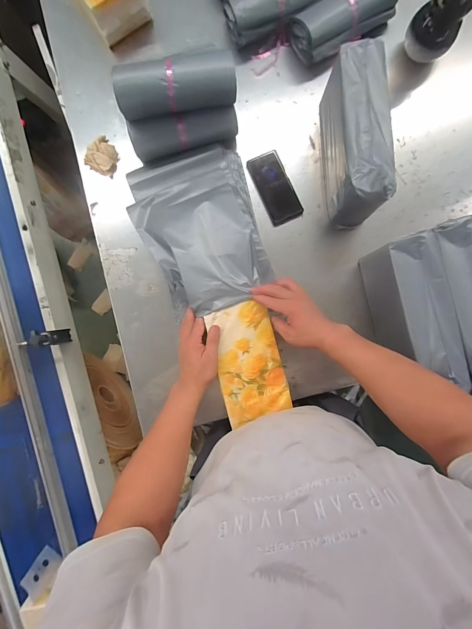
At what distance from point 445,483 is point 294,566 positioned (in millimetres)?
151

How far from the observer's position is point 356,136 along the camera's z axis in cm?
54.5

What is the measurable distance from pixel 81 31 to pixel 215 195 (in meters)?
0.582

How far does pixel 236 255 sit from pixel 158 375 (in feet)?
1.079

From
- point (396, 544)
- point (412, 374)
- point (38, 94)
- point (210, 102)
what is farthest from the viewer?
point (38, 94)

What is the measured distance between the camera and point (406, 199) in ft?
2.240

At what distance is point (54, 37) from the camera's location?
0.709 meters

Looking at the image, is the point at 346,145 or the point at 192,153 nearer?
the point at 346,145

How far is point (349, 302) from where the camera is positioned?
2.211ft

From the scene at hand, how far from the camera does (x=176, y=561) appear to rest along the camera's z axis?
24.3 cm

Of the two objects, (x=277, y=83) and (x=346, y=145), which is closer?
(x=346, y=145)

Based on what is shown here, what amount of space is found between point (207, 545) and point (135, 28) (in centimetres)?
101.1

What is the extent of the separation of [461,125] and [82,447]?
131.8 centimetres

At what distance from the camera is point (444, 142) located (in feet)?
2.270

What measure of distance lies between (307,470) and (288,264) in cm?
46.6

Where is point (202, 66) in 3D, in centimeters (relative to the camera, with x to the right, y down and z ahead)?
(-6.4, -47.2, 54.5)

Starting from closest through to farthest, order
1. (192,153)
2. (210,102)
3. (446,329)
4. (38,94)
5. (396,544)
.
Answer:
(396,544) < (446,329) < (210,102) < (192,153) < (38,94)

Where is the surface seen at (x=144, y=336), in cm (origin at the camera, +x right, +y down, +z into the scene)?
(-21.3, 5.1, 66.7)

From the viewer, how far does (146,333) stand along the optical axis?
2.194 feet

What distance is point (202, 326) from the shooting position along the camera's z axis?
0.571 m

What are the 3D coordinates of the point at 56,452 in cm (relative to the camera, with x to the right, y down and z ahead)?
(-49.7, 38.3, 79.4)

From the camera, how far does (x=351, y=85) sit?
556mm

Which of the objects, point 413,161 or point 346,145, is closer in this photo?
point 346,145
